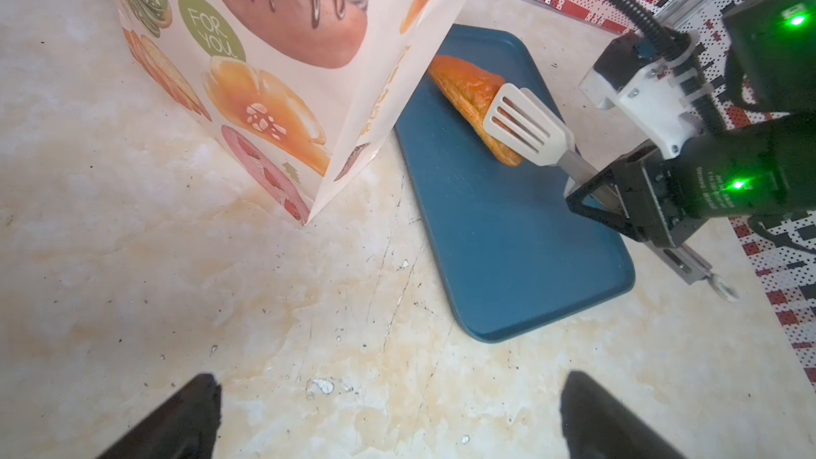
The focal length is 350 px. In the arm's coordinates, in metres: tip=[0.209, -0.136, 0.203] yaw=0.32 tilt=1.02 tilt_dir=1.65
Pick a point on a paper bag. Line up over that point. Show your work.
Paper bag: at (288, 19)
Going straight down, the gripper lands at: (289, 402)
Gap right in the picture: about -0.042 m
Gap up in the picture: about 0.129 m
Picture right, in the arm's axes = (cos(yaw), sin(yaw)) = (cos(0.32), sin(0.32)) = (0.949, 0.315)
Picture up, in the arm's axes = (-sin(yaw), cos(yaw)) = (-0.315, 0.949)
Move = gap right * picture right + gap up * picture up = -0.042 * (0.949, 0.315) + 0.129 * (-0.315, 0.949) = (-0.080, 0.109) m
Goal = tip + move = (0.209, -0.136) + (-0.080, 0.109) = (0.129, -0.027) m
Length of the move = sqrt((-0.080)^2 + 0.109^2) = 0.135 m
Already lined up (within 0.02 m)? 0.135 >= 0.02, so no
